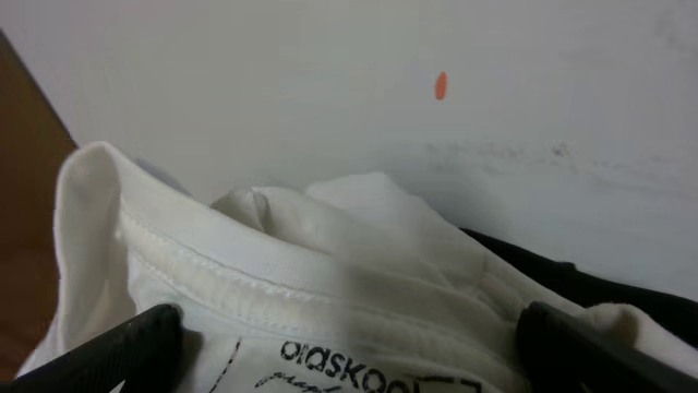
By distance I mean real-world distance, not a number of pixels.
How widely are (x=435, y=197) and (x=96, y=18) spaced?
0.246m

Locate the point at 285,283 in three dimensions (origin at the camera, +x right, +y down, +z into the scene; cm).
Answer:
(-1.8, 2.3, 9.5)

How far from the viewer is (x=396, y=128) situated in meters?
0.183

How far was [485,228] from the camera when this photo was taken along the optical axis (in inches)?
7.62

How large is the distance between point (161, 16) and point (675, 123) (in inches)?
10.08

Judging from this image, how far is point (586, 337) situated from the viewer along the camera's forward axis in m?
0.072

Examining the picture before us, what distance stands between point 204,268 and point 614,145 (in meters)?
0.159

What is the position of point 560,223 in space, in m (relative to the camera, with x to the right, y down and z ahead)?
(0.102, 0.013, 0.172)

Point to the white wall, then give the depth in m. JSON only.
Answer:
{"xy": [274, 76], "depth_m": 0.197}

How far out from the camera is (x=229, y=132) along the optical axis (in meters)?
0.241

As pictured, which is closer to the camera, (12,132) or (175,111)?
(175,111)

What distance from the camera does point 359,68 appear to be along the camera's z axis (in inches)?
6.76

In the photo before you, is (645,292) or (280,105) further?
(280,105)

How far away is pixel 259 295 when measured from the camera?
94mm

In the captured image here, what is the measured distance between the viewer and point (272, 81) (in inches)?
7.87

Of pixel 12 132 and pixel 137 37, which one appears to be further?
pixel 12 132

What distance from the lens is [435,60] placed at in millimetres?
154

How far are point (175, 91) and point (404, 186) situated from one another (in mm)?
169

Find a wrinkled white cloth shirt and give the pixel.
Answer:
(360,251)
